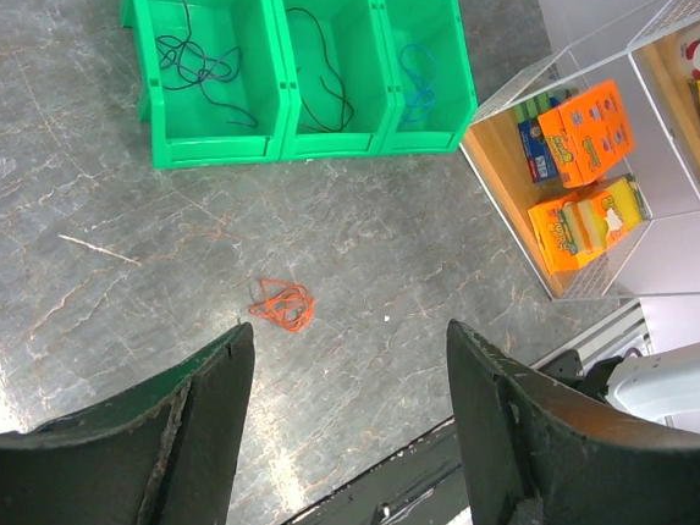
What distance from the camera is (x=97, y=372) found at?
0.412m

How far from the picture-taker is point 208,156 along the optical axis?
0.446m

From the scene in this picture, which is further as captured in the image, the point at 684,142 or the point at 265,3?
the point at 684,142

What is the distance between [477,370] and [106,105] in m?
0.446

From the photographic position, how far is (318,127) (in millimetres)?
541

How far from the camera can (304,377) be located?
1.667 feet

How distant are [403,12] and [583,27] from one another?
359 millimetres

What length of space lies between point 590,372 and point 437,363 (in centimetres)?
20.3

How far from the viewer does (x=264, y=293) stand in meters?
0.494

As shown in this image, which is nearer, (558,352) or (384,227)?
(384,227)

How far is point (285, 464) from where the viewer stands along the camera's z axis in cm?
48.8

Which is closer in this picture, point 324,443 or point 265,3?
point 265,3

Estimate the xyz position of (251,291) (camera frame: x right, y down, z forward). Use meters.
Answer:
(-0.101, 0.029, 0.489)

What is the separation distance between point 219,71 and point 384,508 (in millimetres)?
507

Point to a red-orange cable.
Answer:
[282, 305]

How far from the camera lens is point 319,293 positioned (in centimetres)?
52.7

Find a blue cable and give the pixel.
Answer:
(418,72)

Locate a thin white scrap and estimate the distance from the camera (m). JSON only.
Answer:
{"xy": [97, 248], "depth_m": 0.422}

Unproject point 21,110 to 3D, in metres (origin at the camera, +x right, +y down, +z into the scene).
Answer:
(-0.276, -0.128, 0.404)

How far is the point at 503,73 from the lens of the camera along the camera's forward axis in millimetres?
716
